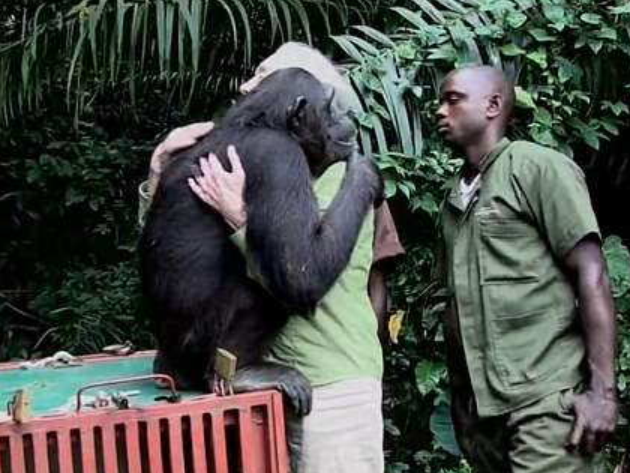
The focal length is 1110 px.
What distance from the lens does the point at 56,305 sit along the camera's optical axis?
5.82m

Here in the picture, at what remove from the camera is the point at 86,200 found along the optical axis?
19.9ft

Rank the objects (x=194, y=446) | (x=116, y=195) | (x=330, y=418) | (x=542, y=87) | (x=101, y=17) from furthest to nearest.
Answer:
(x=116, y=195), (x=101, y=17), (x=542, y=87), (x=330, y=418), (x=194, y=446)

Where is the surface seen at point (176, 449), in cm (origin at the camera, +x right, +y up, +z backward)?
(-25, -39, -202)

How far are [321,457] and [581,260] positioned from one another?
2.78 feet

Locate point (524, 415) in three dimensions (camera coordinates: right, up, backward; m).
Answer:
(0.53, -0.45, -2.79)

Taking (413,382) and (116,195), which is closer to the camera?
(413,382)

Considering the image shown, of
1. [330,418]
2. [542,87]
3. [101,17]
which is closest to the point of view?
[330,418]

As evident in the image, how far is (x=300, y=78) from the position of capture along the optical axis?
2.68m

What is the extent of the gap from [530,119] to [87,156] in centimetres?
293

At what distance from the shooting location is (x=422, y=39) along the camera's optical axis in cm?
400

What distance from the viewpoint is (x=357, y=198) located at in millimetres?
2594

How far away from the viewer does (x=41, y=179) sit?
6.02 m

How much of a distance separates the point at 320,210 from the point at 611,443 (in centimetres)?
215

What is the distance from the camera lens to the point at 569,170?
2809 millimetres

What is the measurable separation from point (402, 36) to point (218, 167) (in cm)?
176

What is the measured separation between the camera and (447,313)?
3106 millimetres

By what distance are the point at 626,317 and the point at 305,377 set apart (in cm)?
228

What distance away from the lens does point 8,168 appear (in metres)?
6.26

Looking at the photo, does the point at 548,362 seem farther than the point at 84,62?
No

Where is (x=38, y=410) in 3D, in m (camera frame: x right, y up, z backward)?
(-0.53, -0.33, -2.13)

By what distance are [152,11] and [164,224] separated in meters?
2.47

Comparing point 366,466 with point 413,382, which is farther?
point 413,382
